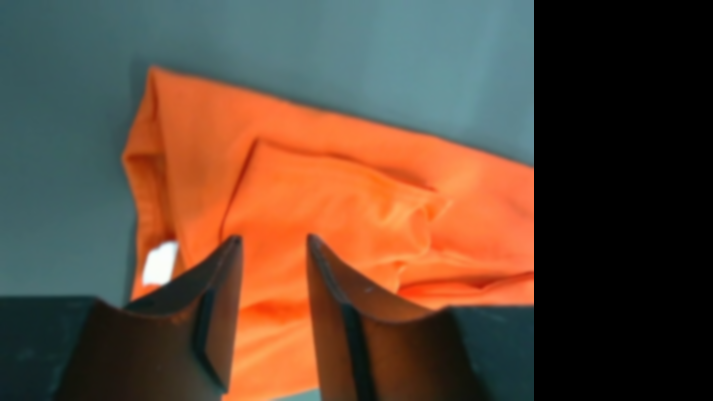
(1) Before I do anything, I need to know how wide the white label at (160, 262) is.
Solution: Around 0.6 inches, I'd say.
